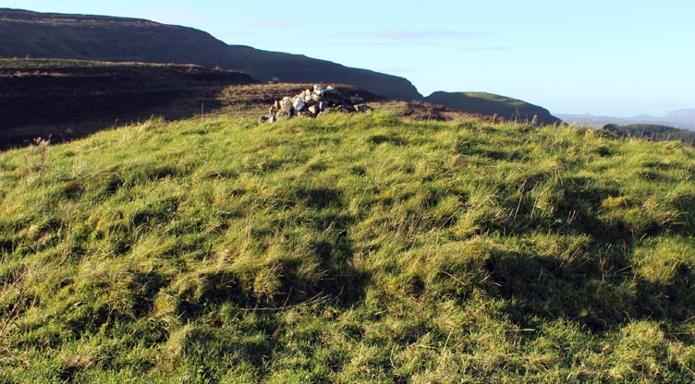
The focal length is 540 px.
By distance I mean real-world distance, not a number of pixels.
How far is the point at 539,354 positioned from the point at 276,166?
4.73m

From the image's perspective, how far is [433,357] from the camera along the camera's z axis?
4.51m

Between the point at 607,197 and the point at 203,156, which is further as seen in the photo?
the point at 203,156

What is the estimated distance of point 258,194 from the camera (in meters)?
7.01

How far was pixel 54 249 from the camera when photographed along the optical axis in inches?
240

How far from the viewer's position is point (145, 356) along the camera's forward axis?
454 centimetres

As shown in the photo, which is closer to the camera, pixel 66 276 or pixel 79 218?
pixel 66 276

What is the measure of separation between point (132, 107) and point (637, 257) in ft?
99.3

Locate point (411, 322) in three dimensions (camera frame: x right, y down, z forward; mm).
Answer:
(608, 1228, 5041)

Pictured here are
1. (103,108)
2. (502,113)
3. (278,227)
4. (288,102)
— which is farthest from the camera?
(502,113)

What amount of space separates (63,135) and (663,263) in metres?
23.7

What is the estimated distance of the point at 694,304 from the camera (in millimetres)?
5371

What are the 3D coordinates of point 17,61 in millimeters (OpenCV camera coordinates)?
(-23777, -9413, 40828)

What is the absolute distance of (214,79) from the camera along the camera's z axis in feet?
144

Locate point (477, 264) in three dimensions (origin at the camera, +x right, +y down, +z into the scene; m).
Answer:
(1.37, 0.76, 5.61)

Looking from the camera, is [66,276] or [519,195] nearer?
[66,276]

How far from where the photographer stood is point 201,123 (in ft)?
37.7

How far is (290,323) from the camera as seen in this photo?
16.6 ft

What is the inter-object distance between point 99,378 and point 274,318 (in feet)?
4.98

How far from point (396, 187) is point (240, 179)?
2108mm

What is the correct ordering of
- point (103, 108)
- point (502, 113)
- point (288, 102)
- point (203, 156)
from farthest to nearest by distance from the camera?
point (502, 113)
point (103, 108)
point (288, 102)
point (203, 156)

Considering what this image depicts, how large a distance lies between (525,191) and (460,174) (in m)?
0.93

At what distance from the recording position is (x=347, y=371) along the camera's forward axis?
4.32 meters
